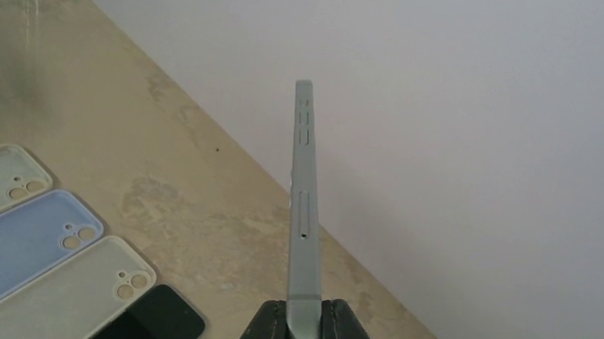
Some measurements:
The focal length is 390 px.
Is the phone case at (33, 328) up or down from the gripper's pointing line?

down

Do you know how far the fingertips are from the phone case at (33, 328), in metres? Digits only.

0.355

